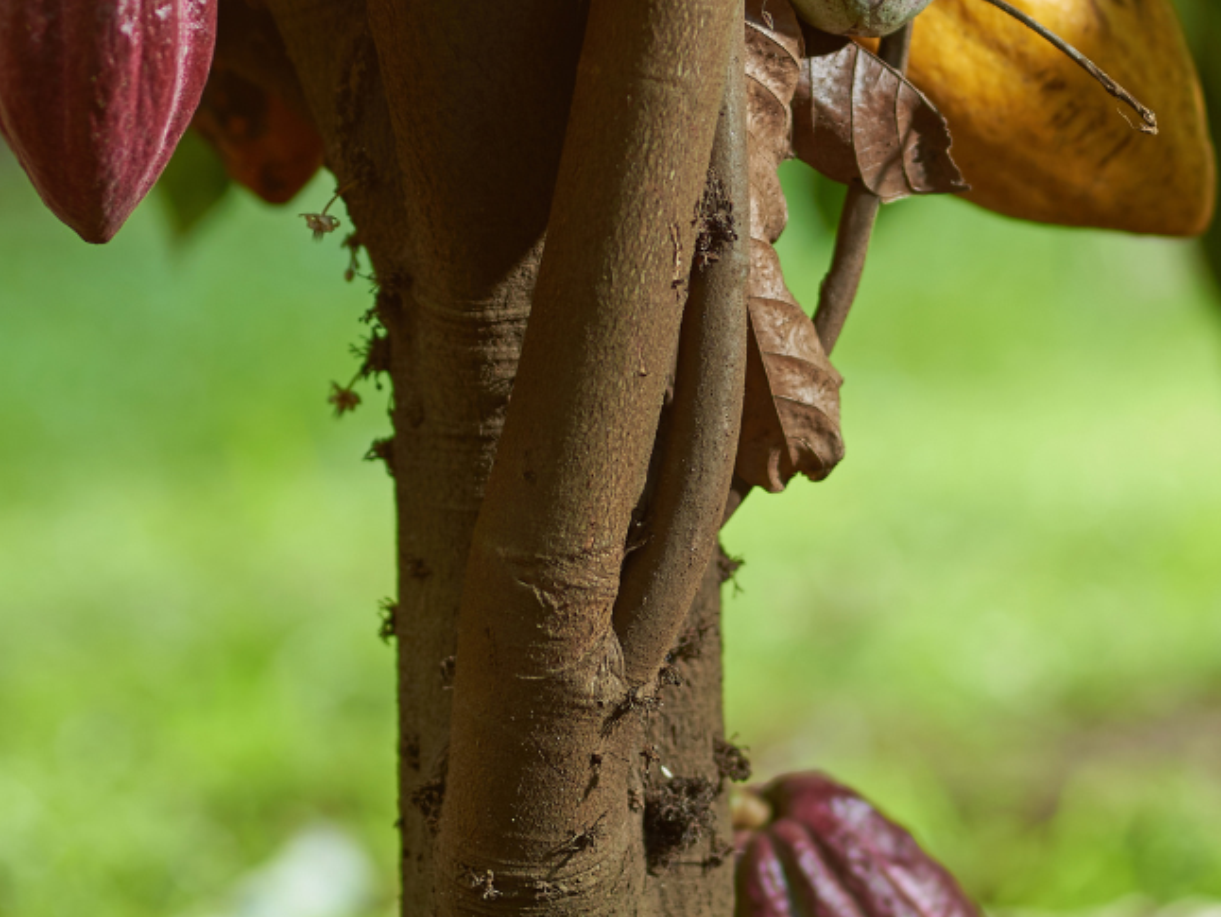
Q1. Estimate the camera's range to the yellow cacao pod at pixel column 1053, row 99. Reply in plain English.
A1. About 1.41 meters.

Q2. What's the distance to the tree branch at pixel column 696, row 413 from the camera position? Reply in plain English.
A2. About 1.28 meters from the camera.

